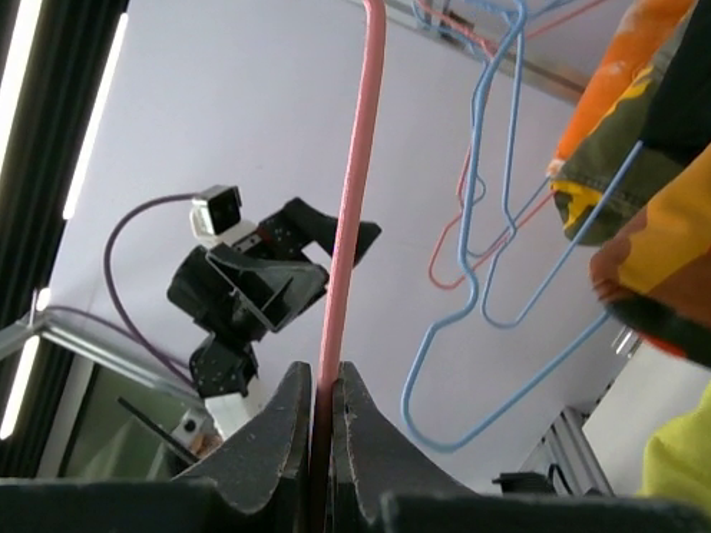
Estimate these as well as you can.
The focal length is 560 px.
Input: For this image, is the camera closer to the point at x=139, y=69 or not, when compared with the point at x=386, y=431? (Y/N)
Output: N.
Input: Find the depth of the point at x=397, y=15.
Output: 30.7 inches.
Input: I'd like the distance from the camera to the point at x=154, y=59.
Output: 34.3 inches.
Input: Distance, the point at x=154, y=59 to the point at x=139, y=69?
Output: 1.2 inches.
Input: distance from the point at x=346, y=241 to the point at x=69, y=262?
Output: 40.0 inches.
Input: how far is the point at x=386, y=431 from the point at x=69, y=341 in real life
Output: 41.9 inches.
Input: Could you estimate how much farther the point at x=69, y=341 is from the camera than the point at x=346, y=241?
Output: 34.7 inches.
Input: Can you tell how far the point at x=69, y=262 is from the camera?
Output: 39.5 inches.
